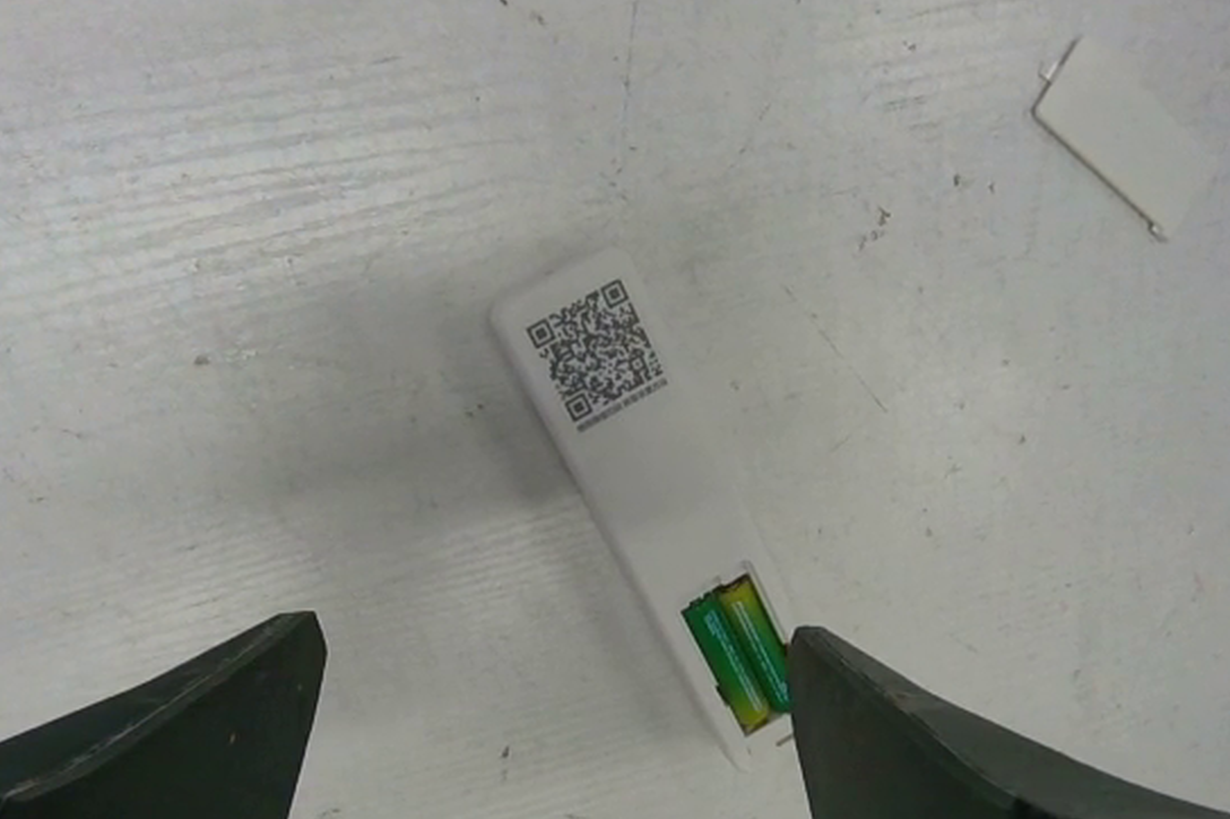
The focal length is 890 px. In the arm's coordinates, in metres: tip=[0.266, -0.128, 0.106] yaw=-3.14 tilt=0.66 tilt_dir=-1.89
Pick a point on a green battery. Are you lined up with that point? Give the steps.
Green battery: at (708, 621)
Spot straight below the gripper: (484, 516)
Error right in the picture ≈ 0.058 m
Error up in the picture ≈ -0.027 m
Picture right, in the arm's axes = (cos(yaw), sin(yaw)) = (cos(-3.14), sin(-3.14)) = (-1.000, -0.002)
Picture up, in the arm's axes = (-sin(yaw), cos(yaw)) = (0.002, -1.000)
Move = error right × picture right + error up × picture up = 0.058 × (-1.000, -0.002) + (-0.027) × (0.002, -1.000) = (-0.058, 0.027) m
Target = tip + move = (0.266, -0.128) + (-0.058, 0.027) = (0.208, -0.101) m
Length of the move = √((-0.058)² + 0.027²) = 0.064 m
Lined up (within 0.02 m)? 0.064 ≥ 0.02, so no
